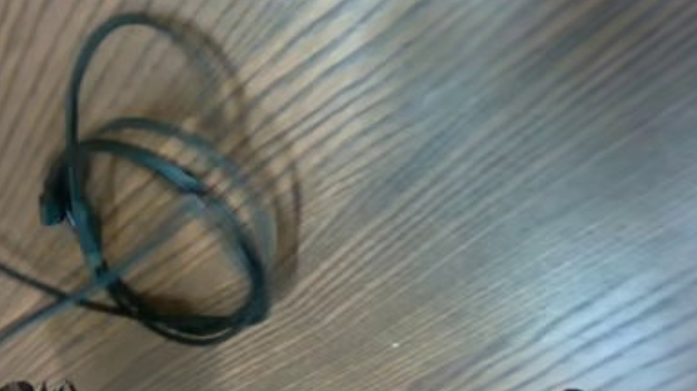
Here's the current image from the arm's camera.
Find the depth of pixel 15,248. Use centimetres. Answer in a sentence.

Along the camera's viewing axis, pixel 15,248 is 32.2 cm out.

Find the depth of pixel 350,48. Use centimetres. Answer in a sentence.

Along the camera's viewing axis, pixel 350,48 is 22.6 cm out.

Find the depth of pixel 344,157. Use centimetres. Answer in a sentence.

Along the camera's viewing axis, pixel 344,157 is 24.6 cm out.

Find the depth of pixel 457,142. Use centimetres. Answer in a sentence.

Along the camera's viewing axis, pixel 457,142 is 23.2 cm out.

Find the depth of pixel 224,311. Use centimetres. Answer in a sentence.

Along the camera's viewing axis, pixel 224,311 is 30.0 cm out.

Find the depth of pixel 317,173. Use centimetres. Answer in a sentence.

Along the camera's viewing axis, pixel 317,173 is 25.3 cm out.

